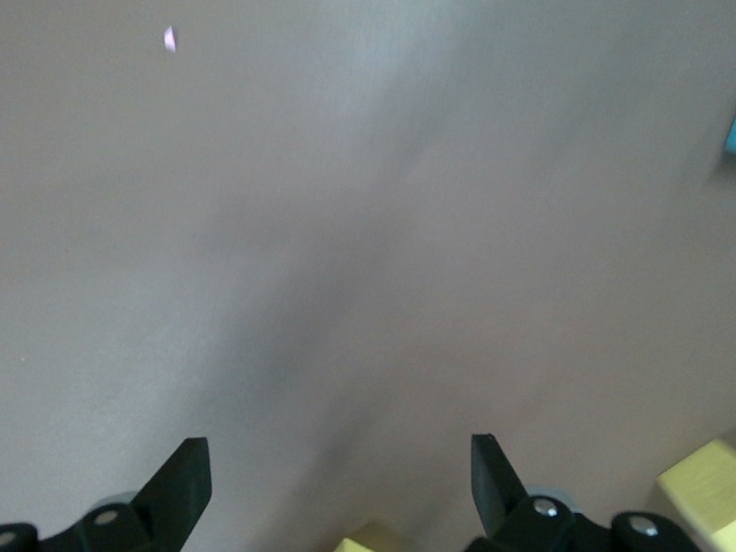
[request] remaining gripper advance to the yellow block located at column 698, row 483? Answer in a sentence.
[reply] In the pointing direction, the distance still to close between the jaws and the yellow block located at column 698, row 483 is 0.189 meters.
[request] Sideways adjustment for the yellow block located at column 698, row 483? Answer in a sentence.
[reply] The left/right gap between the gripper fingers and the yellow block located at column 698, row 483 measures 0.288 meters to the right.
